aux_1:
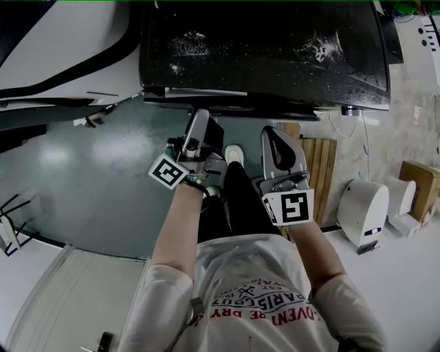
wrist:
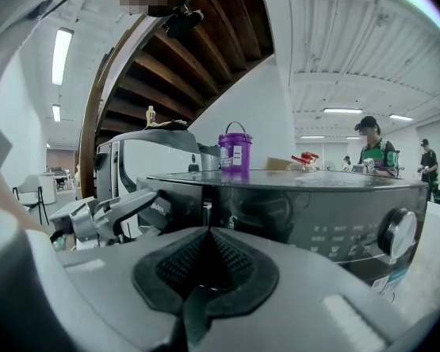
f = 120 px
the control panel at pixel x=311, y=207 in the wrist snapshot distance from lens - 11.5 cm
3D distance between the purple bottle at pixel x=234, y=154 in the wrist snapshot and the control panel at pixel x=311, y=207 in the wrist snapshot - 42.5 cm
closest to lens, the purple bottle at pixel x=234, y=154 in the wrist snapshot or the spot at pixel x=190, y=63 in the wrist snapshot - The purple bottle at pixel x=234, y=154 in the wrist snapshot
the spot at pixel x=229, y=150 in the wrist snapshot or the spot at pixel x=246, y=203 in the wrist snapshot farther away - The spot at pixel x=229, y=150 in the wrist snapshot
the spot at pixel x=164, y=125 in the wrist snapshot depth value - 62.2 cm
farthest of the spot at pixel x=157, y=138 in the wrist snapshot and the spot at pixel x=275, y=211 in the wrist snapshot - The spot at pixel x=157, y=138 in the wrist snapshot
